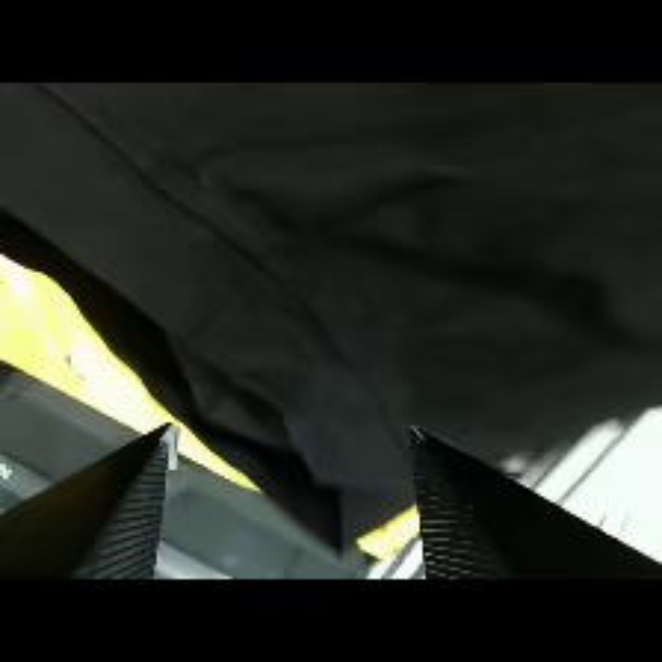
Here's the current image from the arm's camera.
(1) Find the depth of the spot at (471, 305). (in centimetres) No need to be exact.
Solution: 28 cm.
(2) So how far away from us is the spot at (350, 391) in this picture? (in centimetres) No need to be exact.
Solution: 29 cm.
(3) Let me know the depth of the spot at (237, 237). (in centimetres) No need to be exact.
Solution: Around 29 cm.
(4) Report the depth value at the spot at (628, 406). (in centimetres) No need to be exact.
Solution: Somewhere near 27 cm.
